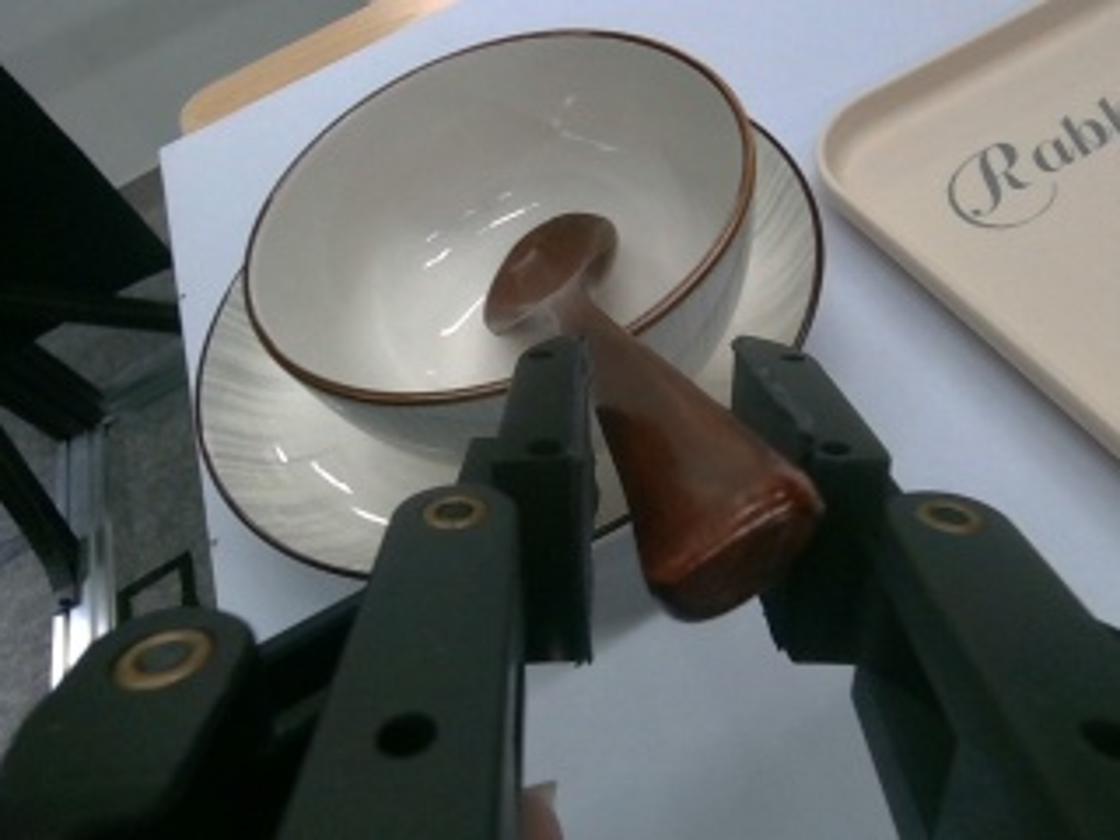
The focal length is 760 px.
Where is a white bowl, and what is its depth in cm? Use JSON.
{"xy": [551, 124], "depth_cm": 20.4}
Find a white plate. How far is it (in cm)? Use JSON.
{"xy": [313, 481], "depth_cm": 20.1}
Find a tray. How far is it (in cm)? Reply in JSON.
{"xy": [1090, 173], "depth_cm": 22.0}
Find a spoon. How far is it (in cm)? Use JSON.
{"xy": [726, 502], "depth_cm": 8.1}
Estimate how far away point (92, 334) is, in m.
1.425
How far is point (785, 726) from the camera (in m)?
0.159
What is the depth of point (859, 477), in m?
0.080
